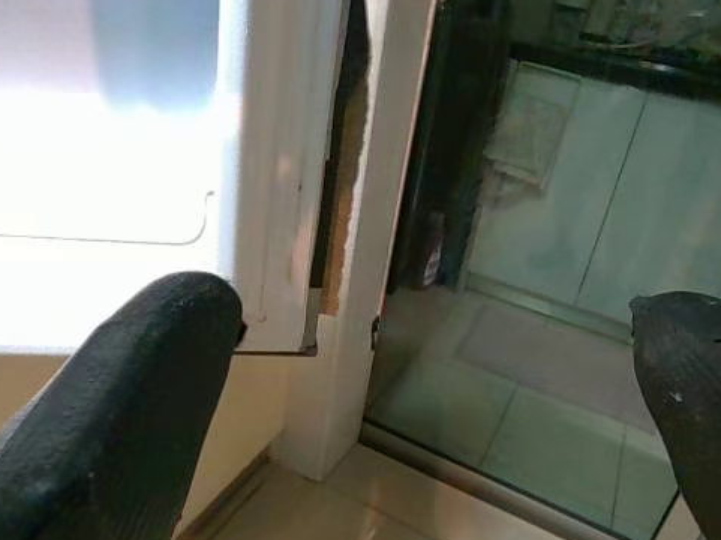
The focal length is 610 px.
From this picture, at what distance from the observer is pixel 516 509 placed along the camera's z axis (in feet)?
3.38

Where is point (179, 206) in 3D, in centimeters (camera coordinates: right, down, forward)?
(-9.5, -3.4, 32.5)

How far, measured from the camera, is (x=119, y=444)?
0.06m

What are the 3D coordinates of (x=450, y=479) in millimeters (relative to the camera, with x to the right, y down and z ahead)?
(160, 370, 1079)

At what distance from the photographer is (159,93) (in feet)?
0.99

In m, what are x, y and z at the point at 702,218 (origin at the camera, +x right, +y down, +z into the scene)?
(0.498, -0.075, 0.859)

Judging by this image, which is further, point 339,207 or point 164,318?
point 339,207

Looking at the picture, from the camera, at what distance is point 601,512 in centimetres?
100.0

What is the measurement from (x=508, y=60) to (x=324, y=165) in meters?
0.74

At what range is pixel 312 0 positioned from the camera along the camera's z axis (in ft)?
0.87

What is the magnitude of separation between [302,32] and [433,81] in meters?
0.77

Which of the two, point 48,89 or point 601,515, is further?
point 601,515

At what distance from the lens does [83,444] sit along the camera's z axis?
61mm

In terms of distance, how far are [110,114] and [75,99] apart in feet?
0.05

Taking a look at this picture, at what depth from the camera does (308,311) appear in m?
0.37

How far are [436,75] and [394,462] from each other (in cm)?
68.2

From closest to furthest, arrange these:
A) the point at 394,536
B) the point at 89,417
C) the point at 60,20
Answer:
the point at 89,417 → the point at 60,20 → the point at 394,536

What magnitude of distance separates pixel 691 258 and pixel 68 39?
0.87 metres

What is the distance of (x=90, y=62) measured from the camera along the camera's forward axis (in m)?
0.29

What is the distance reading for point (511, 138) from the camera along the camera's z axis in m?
0.99

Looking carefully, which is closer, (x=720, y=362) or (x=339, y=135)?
(x=720, y=362)

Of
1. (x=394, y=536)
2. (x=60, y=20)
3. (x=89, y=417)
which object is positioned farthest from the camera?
(x=394, y=536)

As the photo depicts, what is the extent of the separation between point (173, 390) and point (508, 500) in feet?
3.50
